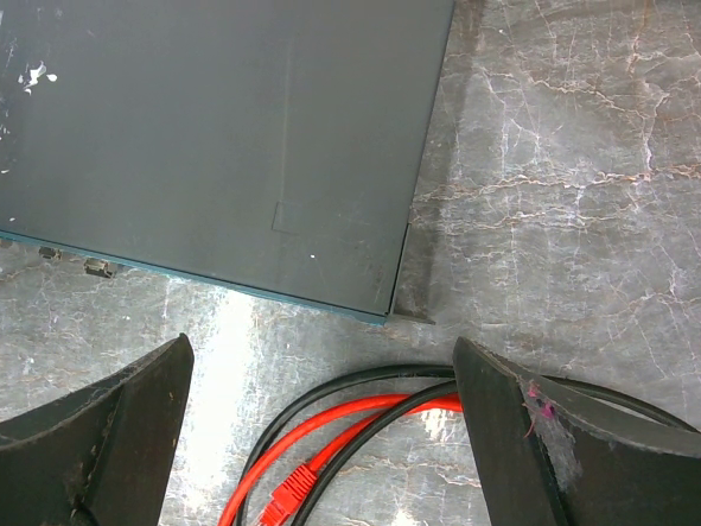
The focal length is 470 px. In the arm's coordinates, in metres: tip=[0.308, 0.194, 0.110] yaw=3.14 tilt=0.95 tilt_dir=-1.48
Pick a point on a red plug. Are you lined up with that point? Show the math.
Red plug: pixel (287, 498)
Spot straight below the gripper: (349, 340)
Offset right in the image: about -0.031 m
Offset up in the image: about -0.077 m
Image right, in the arm's axes = (cos(yaw), sin(yaw)) = (cos(3.14), sin(3.14)) = (-1.000, 0.002)
Image up, in the arm's axes = (-sin(yaw), cos(yaw)) = (-0.002, -1.000)
Move = offset right * image right + offset up * image up = -0.031 * (-1.000, 0.002) + (-0.077) * (-0.002, -1.000) = (0.031, 0.077) m
New position = tip + move = (0.308, 0.194) + (0.031, 0.077) = (0.339, 0.271) m
Distance to move = sqrt(0.031^2 + 0.077^2) = 0.083 m
Lined up (within 0.02 m)? 0.083 >= 0.02, so no
